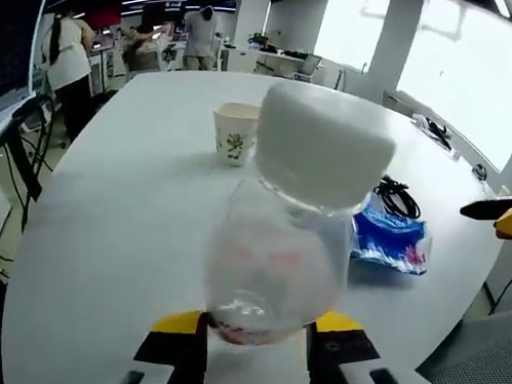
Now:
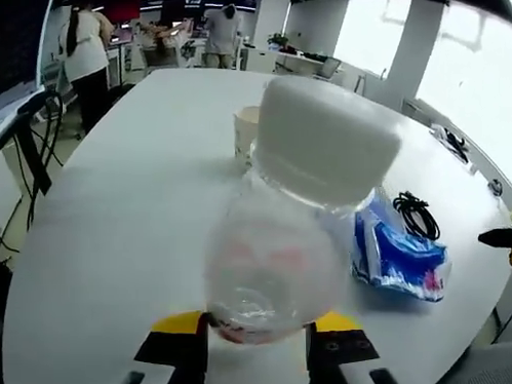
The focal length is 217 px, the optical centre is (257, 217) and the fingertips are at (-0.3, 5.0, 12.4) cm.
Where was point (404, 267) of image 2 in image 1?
[384, 242]
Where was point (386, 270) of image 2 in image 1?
[364, 244]
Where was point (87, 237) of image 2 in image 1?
[80, 236]
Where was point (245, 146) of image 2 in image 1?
[226, 140]
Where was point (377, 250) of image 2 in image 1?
[354, 225]
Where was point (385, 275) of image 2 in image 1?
[363, 248]
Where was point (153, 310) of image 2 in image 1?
[151, 309]
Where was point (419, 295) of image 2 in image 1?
[400, 268]
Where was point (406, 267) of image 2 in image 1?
[386, 242]
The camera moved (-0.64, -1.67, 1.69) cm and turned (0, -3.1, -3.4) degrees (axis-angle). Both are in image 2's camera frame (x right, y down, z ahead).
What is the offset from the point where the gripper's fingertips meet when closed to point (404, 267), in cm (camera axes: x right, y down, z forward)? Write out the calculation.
In image 1: (384, 242)
Lens distortion: too large to triangulate
Estimated depth ≈ 19.9 cm
Right of the camera ≈ 16.7 cm
Down from the camera ≈ 5.6 cm
Offset = (right, down, depth) - fingertips = (16.7, 5.6, 19.9) - (-0.3, 5.0, 12.4) = (17.0, 0.6, 7.5) cm
Between the fingers? no
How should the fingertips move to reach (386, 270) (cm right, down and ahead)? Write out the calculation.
In image 1: (364, 244)
Lens distortion: too large to triangulate
Estimated depth ≈ 18.8 cm
Right of the camera ≈ 13.1 cm
Down from the camera ≈ 5.4 cm
Offset = (right, down, depth) - fingertips = (13.1, 5.4, 18.8) - (-0.3, 5.0, 12.4) = (13.4, 0.4, 6.4) cm
Between the fingers? no
